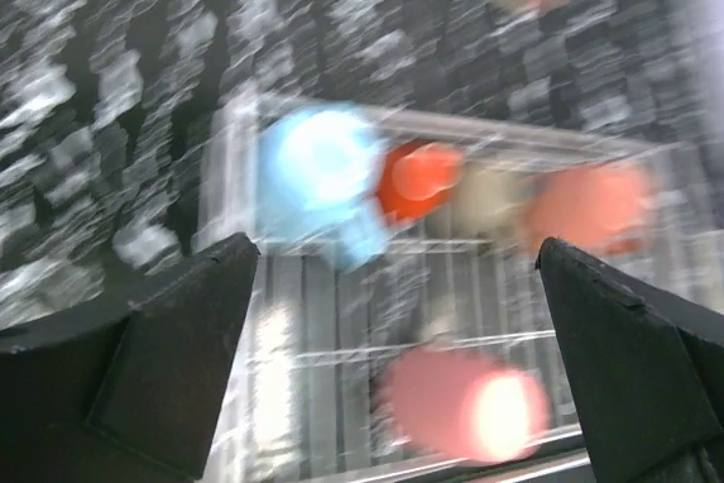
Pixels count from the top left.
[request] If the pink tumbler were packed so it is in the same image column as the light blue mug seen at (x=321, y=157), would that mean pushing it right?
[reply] No
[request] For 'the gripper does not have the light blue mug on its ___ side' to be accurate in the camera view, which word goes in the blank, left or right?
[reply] Right
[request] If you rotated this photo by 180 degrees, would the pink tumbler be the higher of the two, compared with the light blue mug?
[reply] Yes
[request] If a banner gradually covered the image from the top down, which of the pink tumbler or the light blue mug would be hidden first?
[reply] The light blue mug
